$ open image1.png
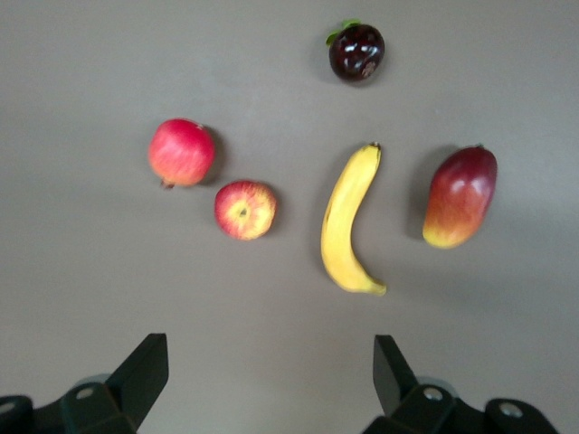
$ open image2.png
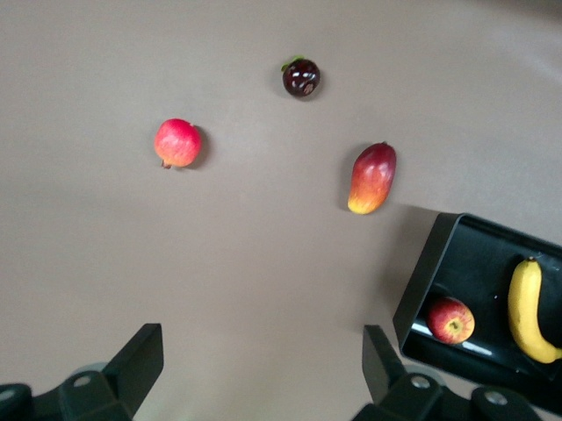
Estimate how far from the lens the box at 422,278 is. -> around 549 mm
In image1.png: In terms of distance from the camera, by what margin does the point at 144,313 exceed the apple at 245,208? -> around 117 mm
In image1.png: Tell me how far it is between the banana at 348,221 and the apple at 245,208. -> around 124 mm
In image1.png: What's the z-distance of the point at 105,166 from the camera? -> around 484 mm
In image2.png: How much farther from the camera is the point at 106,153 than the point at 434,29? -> around 84 mm
